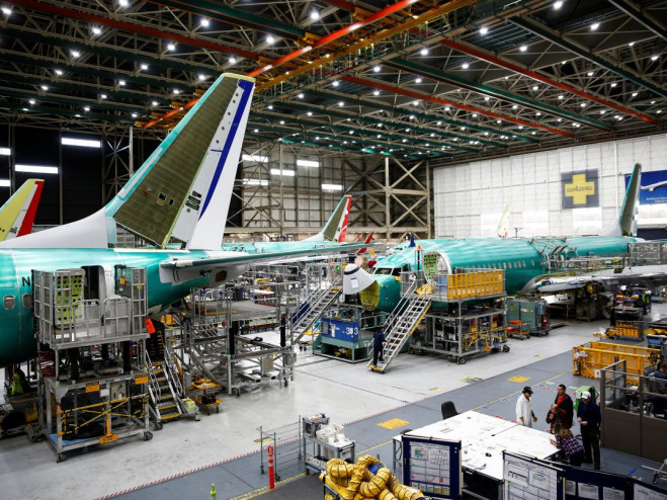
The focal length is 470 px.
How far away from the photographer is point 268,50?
30.8m

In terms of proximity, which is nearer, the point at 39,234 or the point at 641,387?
the point at 641,387

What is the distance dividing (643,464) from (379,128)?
151 feet

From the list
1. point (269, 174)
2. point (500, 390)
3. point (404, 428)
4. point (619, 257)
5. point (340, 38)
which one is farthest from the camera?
point (269, 174)

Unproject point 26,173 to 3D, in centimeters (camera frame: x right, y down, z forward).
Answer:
(-3093, -771, 4712)

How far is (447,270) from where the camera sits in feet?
81.1

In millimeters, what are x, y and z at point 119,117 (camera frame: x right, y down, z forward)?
(-19627, -12143, 42970)

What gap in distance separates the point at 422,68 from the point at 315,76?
24.5 ft

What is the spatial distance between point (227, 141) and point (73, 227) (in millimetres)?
5876

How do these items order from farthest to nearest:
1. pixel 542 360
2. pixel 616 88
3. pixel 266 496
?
pixel 616 88
pixel 542 360
pixel 266 496

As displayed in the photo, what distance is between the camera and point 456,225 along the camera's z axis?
229 feet

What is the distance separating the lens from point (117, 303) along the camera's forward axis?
516 inches

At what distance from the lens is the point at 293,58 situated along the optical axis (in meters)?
29.0

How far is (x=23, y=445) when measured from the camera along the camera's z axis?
13597 millimetres

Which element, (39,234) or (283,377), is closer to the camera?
(39,234)

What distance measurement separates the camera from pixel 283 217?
202ft

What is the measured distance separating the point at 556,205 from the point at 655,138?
12.3 metres

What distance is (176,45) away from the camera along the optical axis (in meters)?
29.2

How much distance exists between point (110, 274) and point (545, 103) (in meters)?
40.7

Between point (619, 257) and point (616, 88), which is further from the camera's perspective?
point (616, 88)

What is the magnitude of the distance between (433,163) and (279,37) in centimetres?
5049

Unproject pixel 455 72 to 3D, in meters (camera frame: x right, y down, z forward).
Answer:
(9.22, -13.36, 35.25)

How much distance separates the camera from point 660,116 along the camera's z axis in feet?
163
